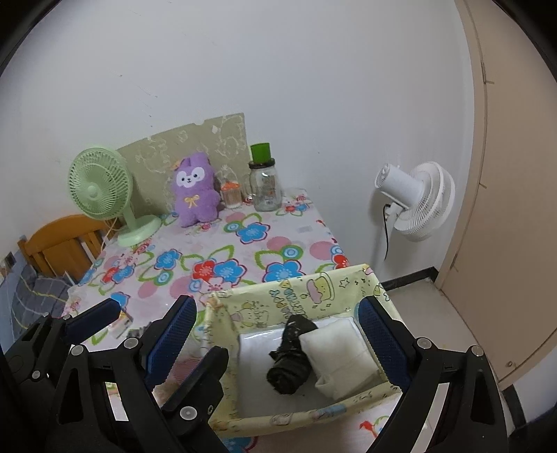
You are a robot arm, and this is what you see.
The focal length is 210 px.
Is the plush at (193,190) or the black roll at (291,359) the nearer one? Answer: The black roll
How far away from the viewer does the point at (388,171) sit? Answer: About 570 mm
Say whether the white pillow at (339,355) is located less than 500 mm from the camera that shot this. Answer: Yes
The point at (279,152) closer than the bin at (313,289)? Answer: No
Would you say the point at (147,194) lies more than 400 mm from where the camera is? Answer: Yes
Depth estimate for the point at (130,92), please. Answer: About 448 mm
